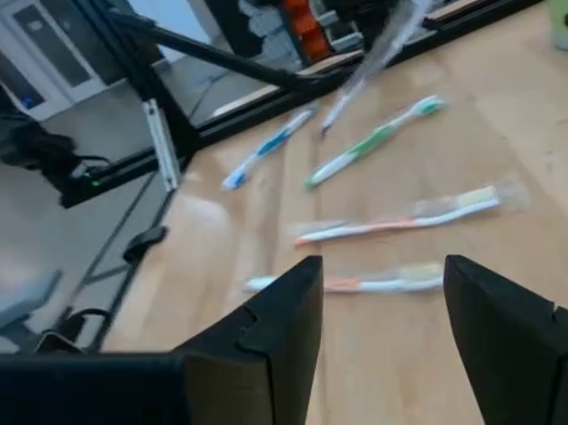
forward distance from fingertips along the tool axis to the toothbrush at (430, 104) (inches) = 14.9
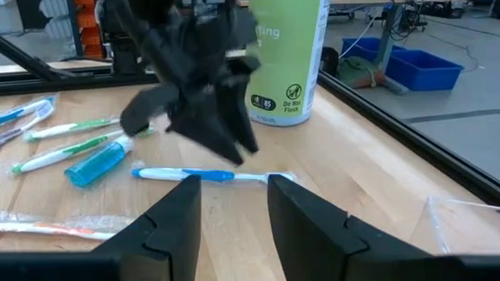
forward distance from fingertips along the tool axis to the blue-and-white toothbrush at (174, 174) (inches) = 9.4
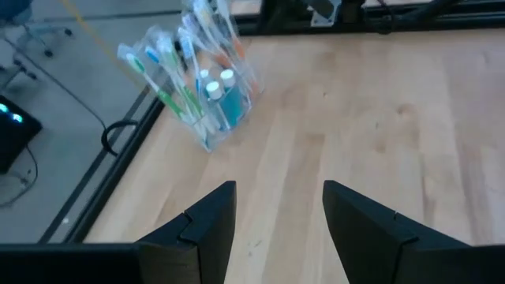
forward distance from fingertips along the tool axis to the cap at (213, 89) (inches) = 12.6
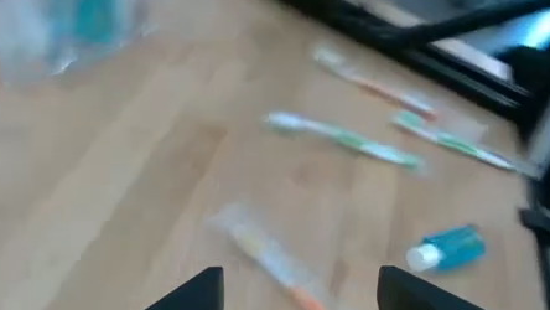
forward distance from fingertips along the tool axis to the toothbrush at (288, 123) (inches) = 13.6
